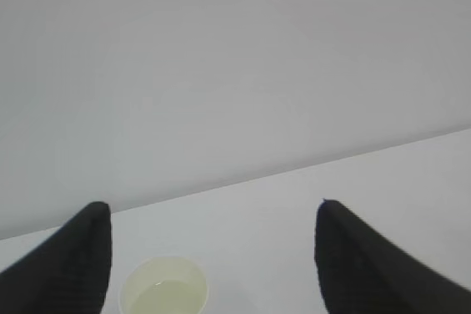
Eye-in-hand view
Which way is the cup at <164, 295>, left or right of the gripper jaws? Answer in a sentence.
Measured against the claw, the cup at <164, 295> lies left.
Along the line the hand is pointing, how far ahead of the fingertips does the cup at <164, 295> lie (centimeters)? Answer in a sentence.
Ignoring sideways offset, the cup at <164, 295> is ahead of the fingertips along the approach axis by 17.9 centimeters.
For the hand to aim right at the cup at <164, 295>, up or down according to its camera? Answer in a sentence.
As shown by the wrist cam, the gripper reaches the cup at <164, 295> in aim by moving down.
